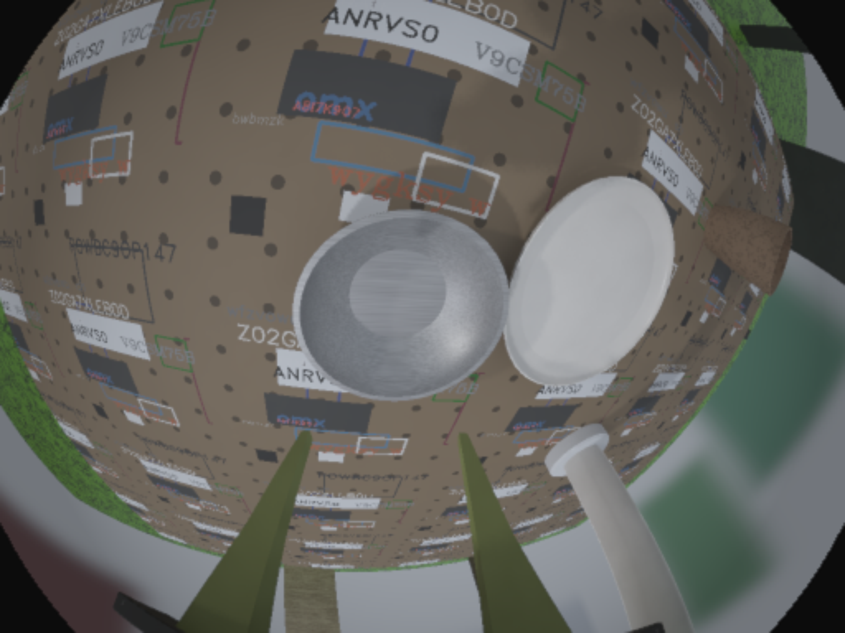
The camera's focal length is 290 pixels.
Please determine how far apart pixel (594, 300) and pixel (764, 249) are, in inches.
7.0 inches.
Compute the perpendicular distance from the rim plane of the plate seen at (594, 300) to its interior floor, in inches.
0.4 inches.
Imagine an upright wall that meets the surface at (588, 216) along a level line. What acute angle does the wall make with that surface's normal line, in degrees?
0°.
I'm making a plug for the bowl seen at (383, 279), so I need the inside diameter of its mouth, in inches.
3.9 inches.
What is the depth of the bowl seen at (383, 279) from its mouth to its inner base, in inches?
1.1 inches.
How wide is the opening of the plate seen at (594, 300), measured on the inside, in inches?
6.5 inches.
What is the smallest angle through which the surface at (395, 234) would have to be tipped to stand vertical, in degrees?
48°.
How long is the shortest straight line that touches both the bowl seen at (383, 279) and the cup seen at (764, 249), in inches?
9.5 inches.
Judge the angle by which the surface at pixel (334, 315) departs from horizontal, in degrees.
40°.
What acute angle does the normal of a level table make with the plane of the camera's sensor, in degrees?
57°.
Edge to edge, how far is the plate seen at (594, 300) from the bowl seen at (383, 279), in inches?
0.5 inches.
